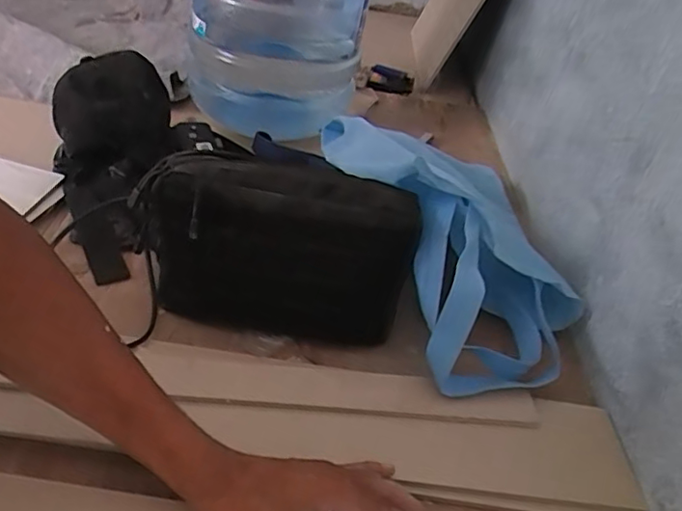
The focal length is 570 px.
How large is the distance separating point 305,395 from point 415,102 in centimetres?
69.9

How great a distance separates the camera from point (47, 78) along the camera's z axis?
0.864 metres

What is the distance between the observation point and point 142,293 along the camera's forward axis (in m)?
0.590

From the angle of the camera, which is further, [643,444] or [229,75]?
[229,75]

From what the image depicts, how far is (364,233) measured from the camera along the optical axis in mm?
517

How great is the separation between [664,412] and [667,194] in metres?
0.190

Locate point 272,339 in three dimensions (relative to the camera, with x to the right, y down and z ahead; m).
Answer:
(-0.068, 0.083, 0.559)

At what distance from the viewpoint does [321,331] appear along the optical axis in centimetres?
55.2

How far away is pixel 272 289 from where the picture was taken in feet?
1.724

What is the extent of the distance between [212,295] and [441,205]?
23.1 centimetres

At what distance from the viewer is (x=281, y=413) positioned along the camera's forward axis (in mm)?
495

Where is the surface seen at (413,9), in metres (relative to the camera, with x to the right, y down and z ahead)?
(0.177, -0.619, 1.458)

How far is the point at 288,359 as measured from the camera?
54.5cm

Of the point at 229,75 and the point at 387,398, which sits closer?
the point at 387,398

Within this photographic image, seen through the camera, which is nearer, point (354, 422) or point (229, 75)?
point (354, 422)

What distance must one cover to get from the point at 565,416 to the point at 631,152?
0.888ft

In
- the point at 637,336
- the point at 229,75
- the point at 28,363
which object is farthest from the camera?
the point at 229,75

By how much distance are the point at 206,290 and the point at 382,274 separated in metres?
0.168

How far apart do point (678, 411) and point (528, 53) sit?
2.133 ft

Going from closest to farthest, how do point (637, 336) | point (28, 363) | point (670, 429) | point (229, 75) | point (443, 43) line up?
point (28, 363), point (670, 429), point (637, 336), point (229, 75), point (443, 43)

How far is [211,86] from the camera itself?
79.9 centimetres

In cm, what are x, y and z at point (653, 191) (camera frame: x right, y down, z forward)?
(28.6, -5.9, 56.1)

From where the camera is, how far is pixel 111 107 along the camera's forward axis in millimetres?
612
